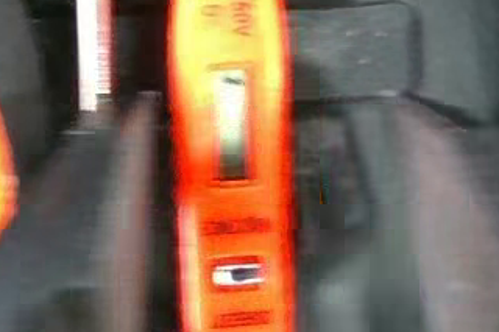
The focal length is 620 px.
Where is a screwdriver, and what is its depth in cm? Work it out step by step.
Position in the image: (228, 39)
Endpoints: (169, 54), (287, 49)
Apparent span = √((287 − 169)² + (54 − 49)²) = 118 px
True span ≈ 1.8 cm
Distance = focal length × true span / apparent span = 620 × 1.8 / 118 = 9.5 cm
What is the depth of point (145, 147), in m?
0.097
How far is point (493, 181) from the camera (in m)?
0.081
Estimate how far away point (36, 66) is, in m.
0.088
